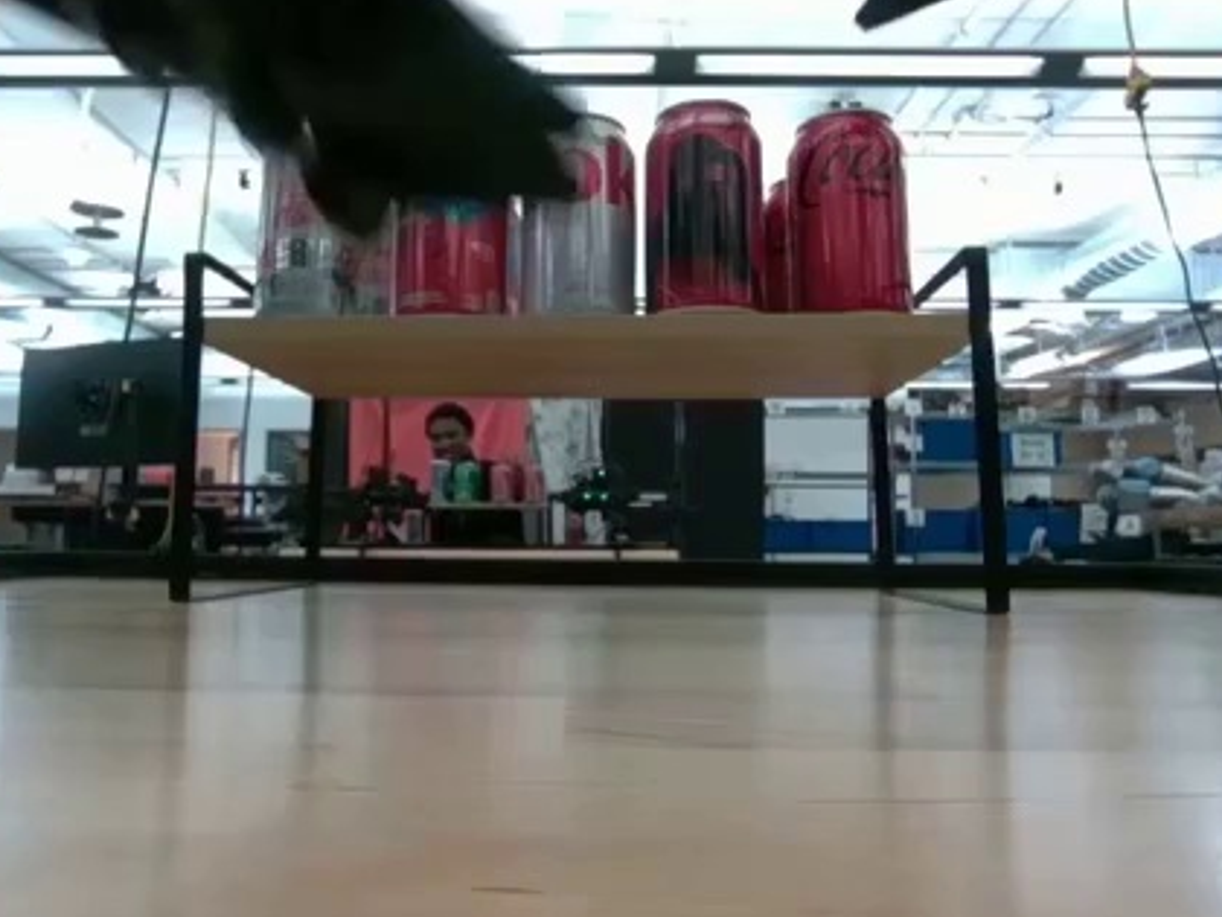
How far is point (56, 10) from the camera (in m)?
0.273
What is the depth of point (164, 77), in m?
0.279
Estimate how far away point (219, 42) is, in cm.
21.4
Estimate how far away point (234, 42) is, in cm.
21.0
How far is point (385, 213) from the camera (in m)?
0.314
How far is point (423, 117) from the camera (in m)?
0.241
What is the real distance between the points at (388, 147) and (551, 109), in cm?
8.0
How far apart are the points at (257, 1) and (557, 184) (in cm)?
9.9
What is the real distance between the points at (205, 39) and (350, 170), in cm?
9.5
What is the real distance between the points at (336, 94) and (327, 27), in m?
0.015
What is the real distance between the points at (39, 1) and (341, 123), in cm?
10.8
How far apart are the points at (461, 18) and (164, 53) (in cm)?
9.0
